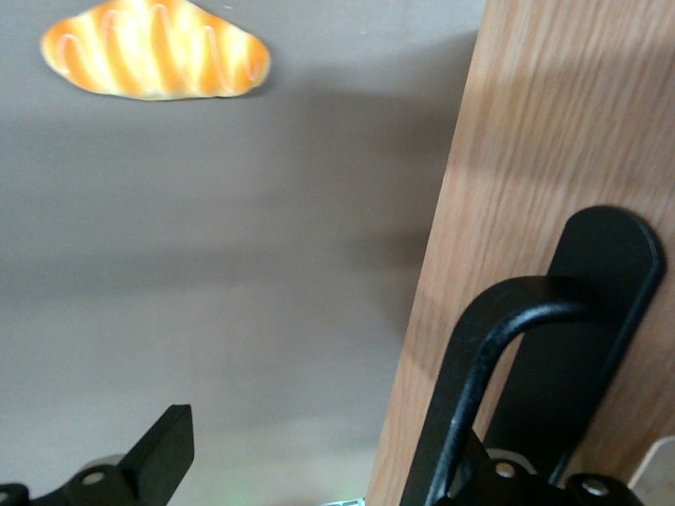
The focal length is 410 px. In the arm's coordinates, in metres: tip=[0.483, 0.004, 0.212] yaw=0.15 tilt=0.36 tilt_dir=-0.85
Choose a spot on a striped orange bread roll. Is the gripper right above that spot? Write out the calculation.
Striped orange bread roll: at (156, 51)
Going straight down, the gripper lands at: (275, 212)
Gap right in the image: about -0.066 m
Gap up in the image: about 0.123 m
Image right, in the arm's axes = (cos(yaw), sin(yaw)) = (cos(0.15), sin(0.15)) = (0.989, 0.149)
Image up, in the arm's axes = (-sin(yaw), cos(yaw)) = (-0.149, 0.989)
Move = gap right * image right + gap up * image up = -0.066 * (0.989, 0.149) + 0.123 * (-0.149, 0.989) = (-0.084, 0.112) m
Goal = tip + move = (0.483, 0.004) + (-0.084, 0.112) = (0.399, 0.116) m
Distance to move = sqrt((-0.084)^2 + 0.112^2) = 0.140 m
Lined up (within 0.02 m)? 0.140 >= 0.02, so no
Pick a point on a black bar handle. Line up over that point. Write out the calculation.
Black bar handle: at (496, 358)
Going straight down, the gripper lands at: (275, 212)
Gap right in the image: about 0.043 m
Gap up in the image: about 0.050 m, after correcting for the viewing angle (in raw pixels, the point is below the landing spot)
Image right, in the arm's axes = (cos(yaw), sin(yaw)) = (cos(0.15), sin(0.15)) = (0.989, 0.149)
Image up, in the arm's axes = (-sin(yaw), cos(yaw)) = (-0.149, 0.989)
Move = gap right * image right + gap up * image up = 0.043 * (0.989, 0.149) + 0.050 * (-0.149, 0.989) = (0.035, 0.056) m
Goal = tip + move = (0.483, 0.004) + (0.035, 0.056) = (0.518, 0.060) m
Distance to move = sqrt(0.035^2 + 0.056^2) = 0.066 m
Already lined up (within 0.02 m)? 0.066 >= 0.02, so no
